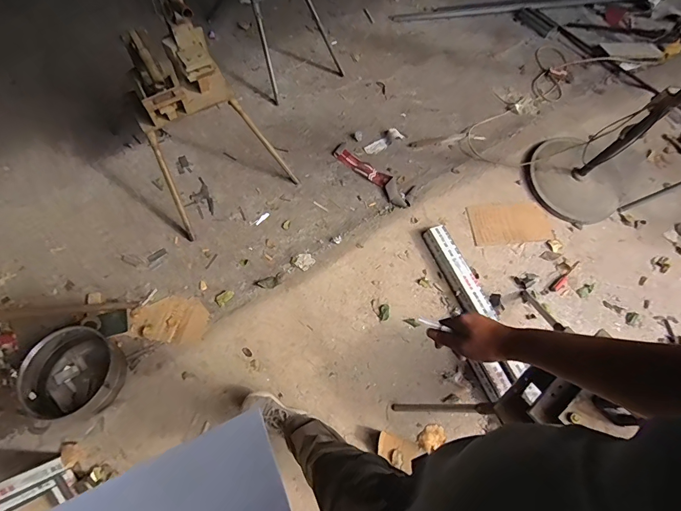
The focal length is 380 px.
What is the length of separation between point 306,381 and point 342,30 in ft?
5.76

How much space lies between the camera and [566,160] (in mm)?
1668

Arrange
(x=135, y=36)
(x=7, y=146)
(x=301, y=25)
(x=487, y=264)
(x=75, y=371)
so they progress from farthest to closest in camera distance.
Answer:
(x=301, y=25)
(x=7, y=146)
(x=487, y=264)
(x=75, y=371)
(x=135, y=36)

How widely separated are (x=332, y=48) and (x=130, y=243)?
1.39 meters

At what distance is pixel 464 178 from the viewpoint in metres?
1.71

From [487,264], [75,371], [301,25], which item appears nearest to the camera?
[75,371]

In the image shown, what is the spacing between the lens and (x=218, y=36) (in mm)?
2014

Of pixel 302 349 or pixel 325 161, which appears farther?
pixel 325 161

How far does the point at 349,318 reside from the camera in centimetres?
144.3

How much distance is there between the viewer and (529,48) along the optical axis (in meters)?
2.06

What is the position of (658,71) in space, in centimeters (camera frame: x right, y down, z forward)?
(165.7, -95.8, 200.6)

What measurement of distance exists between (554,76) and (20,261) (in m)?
2.58

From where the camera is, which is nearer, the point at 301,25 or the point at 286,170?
the point at 286,170

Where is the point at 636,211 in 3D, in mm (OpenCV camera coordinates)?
(1303, -192, 1693)

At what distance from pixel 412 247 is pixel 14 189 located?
66.70 inches

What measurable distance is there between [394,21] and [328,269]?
5.214ft

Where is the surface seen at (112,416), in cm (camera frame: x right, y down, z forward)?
(-74.9, 52.7, 125.0)

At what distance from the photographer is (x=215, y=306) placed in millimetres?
1442

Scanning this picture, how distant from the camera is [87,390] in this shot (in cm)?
128.2

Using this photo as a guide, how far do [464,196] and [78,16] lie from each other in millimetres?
2125

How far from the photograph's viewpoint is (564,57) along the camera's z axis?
2036 millimetres

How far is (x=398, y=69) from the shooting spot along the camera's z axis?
1.94 m

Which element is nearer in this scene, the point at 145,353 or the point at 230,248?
the point at 145,353
